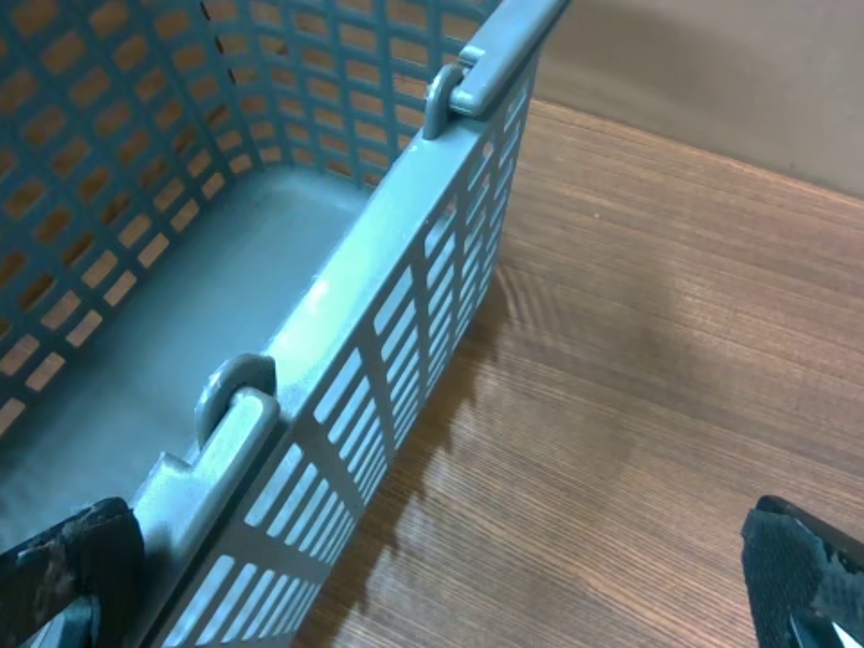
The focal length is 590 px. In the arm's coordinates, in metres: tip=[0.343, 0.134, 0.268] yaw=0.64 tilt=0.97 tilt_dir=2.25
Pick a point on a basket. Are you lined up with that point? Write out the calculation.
Basket: at (98, 126)
Going straight down, the gripper lands at: (474, 618)
Error right in the image ≈ -0.223 m
Error up in the image ≈ 0.261 m
Image right, in the arm's axes = (cos(yaw), sin(yaw)) = (cos(0.64), sin(0.64)) = (0.802, 0.597)
Image up, in the arm's axes = (-sin(yaw), cos(yaw)) = (-0.597, 0.802)
Move = error right · image right + error up · image up = -0.223 · (0.802, 0.597) + 0.261 · (-0.597, 0.802) = (-0.335, 0.076) m
Target = tip + move = (0.343, 0.134) + (-0.335, 0.076) = (0.008, 0.210) m
Length of the move = √((-0.335)² + 0.076²) = 0.344 m
Lined up (within 0.02 m)? 0.344 ≥ 0.02, so no
